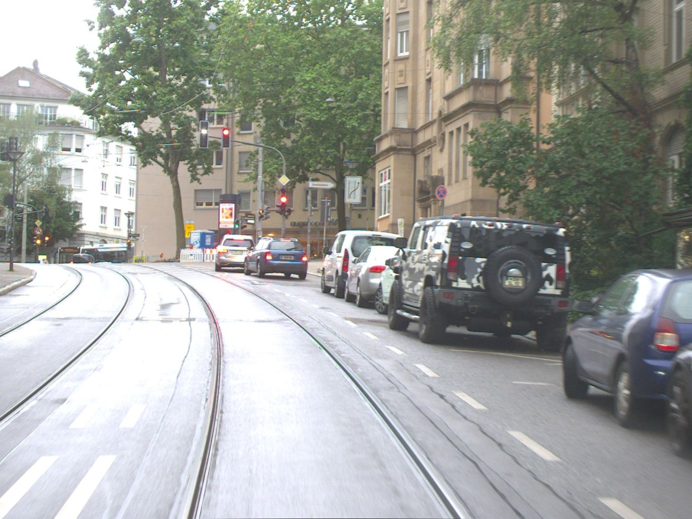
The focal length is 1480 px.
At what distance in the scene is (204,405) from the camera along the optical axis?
12836 mm

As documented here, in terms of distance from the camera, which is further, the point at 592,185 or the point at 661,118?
the point at 661,118

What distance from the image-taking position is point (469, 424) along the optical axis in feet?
40.2

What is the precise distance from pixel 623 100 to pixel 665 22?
13.1 feet

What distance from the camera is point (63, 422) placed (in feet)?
38.3

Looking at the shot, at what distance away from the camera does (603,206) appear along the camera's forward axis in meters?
30.7

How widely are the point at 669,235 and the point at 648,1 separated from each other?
509 cm

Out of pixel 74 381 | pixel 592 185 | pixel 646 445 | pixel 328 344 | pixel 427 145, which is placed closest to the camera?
pixel 646 445

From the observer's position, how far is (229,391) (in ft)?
45.7

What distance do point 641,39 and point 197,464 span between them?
2217 cm

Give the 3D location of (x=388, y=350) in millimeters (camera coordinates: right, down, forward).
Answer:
(556, 1185, 19556)

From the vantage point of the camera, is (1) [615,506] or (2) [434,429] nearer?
(1) [615,506]

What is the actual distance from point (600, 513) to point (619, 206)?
2287 cm

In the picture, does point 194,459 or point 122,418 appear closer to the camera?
point 194,459

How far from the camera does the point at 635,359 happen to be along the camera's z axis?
12834mm

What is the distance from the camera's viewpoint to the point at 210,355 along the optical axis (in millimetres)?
17998

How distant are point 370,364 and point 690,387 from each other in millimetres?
6720

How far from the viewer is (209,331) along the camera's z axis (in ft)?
72.7

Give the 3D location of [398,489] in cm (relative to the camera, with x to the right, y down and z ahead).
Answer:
(32, 136, 881)

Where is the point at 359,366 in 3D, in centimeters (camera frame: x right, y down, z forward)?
(16, 122, 1687)

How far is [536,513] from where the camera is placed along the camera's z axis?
27.5 feet

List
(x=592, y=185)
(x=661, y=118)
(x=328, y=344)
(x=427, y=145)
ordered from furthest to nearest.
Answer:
(x=427, y=145), (x=661, y=118), (x=592, y=185), (x=328, y=344)

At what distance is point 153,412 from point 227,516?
4.45 metres
